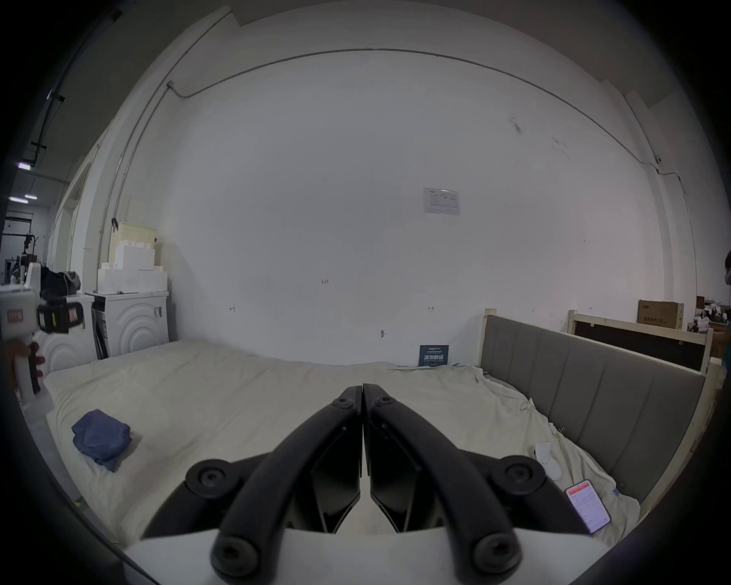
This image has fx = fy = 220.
Please report the distance between the lens and the point at x=435, y=181. (in cm) Answer: 117.3
What's the depth of the point at x=246, y=386 in this frame? (in cm) Answer: 77.0
how far away is the point at x=509, y=235 from the camera in this shot
(in cm) Answer: 116.2
Q: distance between the point at x=263, y=205 and the point at x=435, y=181? (in cm) Answer: 109.6
Going by depth from the camera, is the point at x=263, y=205 the nearer one relative to the point at x=317, y=405? (yes/no) Answer: No.
In this picture, how far from the camera is the point at x=467, y=225? (in cm) Answer: 117.5
Is distance camera to the point at x=468, y=249 smaller than 50 centimetres? (yes/no) Answer: No.
